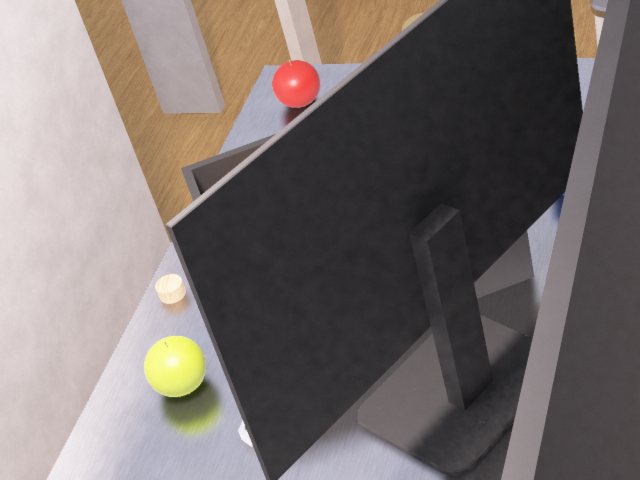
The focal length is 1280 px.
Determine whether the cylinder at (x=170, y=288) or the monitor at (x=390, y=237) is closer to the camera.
monitor
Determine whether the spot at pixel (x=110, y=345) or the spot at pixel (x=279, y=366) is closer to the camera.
spot at pixel (x=279, y=366)
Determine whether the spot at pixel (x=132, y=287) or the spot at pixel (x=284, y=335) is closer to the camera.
spot at pixel (x=284, y=335)
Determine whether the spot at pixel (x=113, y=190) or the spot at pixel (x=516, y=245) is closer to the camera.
spot at pixel (x=516, y=245)
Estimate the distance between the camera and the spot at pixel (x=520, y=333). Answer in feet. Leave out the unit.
5.2
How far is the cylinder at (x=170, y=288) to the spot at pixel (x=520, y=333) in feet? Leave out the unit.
1.6
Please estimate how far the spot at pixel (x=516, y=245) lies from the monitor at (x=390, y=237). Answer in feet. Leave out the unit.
1.1
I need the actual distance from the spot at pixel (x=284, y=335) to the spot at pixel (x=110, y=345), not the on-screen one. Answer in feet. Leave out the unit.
3.9
